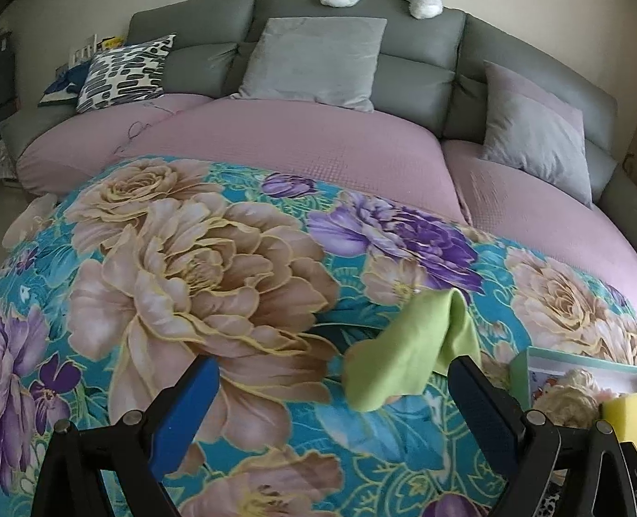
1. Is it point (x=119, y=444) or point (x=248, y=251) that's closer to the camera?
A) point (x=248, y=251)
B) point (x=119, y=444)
B) point (x=119, y=444)
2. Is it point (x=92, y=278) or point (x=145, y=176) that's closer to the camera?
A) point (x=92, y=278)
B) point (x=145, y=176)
A) point (x=92, y=278)
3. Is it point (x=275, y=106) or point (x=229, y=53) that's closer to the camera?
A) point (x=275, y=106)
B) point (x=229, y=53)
A) point (x=275, y=106)
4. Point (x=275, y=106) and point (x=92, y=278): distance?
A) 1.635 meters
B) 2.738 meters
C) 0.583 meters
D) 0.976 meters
C) 0.583 meters
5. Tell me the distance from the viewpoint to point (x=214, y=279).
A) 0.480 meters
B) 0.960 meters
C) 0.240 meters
C) 0.240 meters
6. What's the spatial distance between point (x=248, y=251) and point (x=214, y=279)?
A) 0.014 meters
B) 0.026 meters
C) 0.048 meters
C) 0.048 meters
